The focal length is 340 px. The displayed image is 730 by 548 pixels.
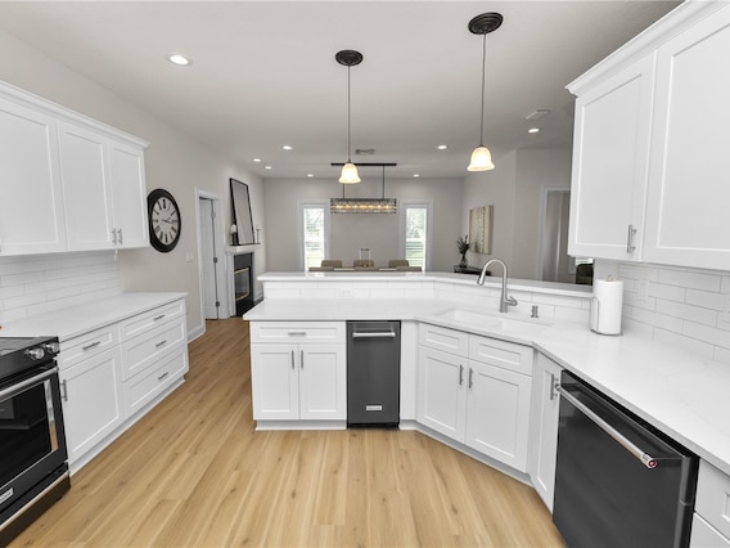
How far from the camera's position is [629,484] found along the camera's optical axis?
1.19 metres

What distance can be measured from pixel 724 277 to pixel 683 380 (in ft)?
1.85

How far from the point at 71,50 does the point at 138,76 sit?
447mm

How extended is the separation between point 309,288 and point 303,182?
5706 mm

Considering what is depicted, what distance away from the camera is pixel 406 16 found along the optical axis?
206 cm

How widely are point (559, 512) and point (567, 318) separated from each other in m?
1.18

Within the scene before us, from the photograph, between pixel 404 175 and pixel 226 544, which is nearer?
pixel 226 544

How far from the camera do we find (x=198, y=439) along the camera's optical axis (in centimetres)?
248

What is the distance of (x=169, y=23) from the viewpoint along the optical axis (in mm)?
2104

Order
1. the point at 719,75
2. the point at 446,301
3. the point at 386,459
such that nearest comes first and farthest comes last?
the point at 719,75 < the point at 386,459 < the point at 446,301

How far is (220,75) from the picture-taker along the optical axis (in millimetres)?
2788

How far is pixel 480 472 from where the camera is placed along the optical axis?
7.01 feet

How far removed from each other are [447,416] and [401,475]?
0.49 m

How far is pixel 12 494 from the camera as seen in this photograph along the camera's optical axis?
160 centimetres

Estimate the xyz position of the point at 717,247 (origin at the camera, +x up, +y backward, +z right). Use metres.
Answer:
(0.09, -1.22, 1.26)

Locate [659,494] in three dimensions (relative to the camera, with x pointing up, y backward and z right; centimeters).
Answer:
(-69, -107, 93)

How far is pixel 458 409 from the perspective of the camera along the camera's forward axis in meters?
2.26

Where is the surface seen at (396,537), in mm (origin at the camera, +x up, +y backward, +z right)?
(-1313, -1683, 156)

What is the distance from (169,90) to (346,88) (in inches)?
64.9

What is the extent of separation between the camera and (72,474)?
207 cm

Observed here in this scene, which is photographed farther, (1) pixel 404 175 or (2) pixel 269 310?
(1) pixel 404 175

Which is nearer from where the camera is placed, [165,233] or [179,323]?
[179,323]

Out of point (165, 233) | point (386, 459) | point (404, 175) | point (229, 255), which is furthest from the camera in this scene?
point (404, 175)
